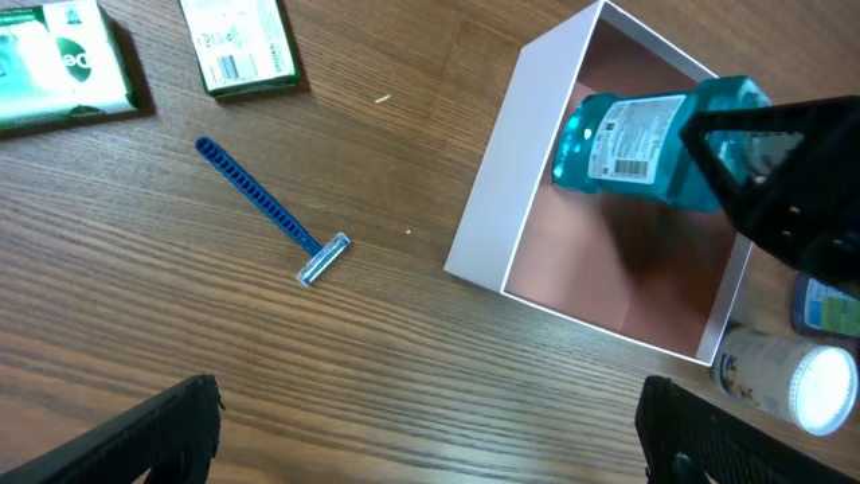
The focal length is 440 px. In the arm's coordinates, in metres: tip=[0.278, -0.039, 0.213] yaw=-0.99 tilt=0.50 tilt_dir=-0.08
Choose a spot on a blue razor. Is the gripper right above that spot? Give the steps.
Blue razor: pixel (324, 254)
Where the gripper would land: (326, 269)
Error right in the image ≈ -0.003 m
Error up in the image ≈ 0.012 m
Image right, in the arm's axes = (cos(yaw), sin(yaw)) = (cos(-0.99), sin(-0.99)) = (0.549, -0.836)
Image up, in the arm's axes = (-sin(yaw), cos(yaw)) = (0.836, 0.549)
Move = error right * image right + error up * image up = -0.003 * (0.549, -0.836) + 0.012 * (0.836, 0.549) = (0.008, 0.009) m
Target = tip + move = (0.278, -0.039) + (0.008, 0.009) = (0.286, -0.030) m
Length of the move = sqrt(0.008^2 + 0.009^2) = 0.012 m
Lined up (within 0.02 m)? 0.012 < 0.02, so yes
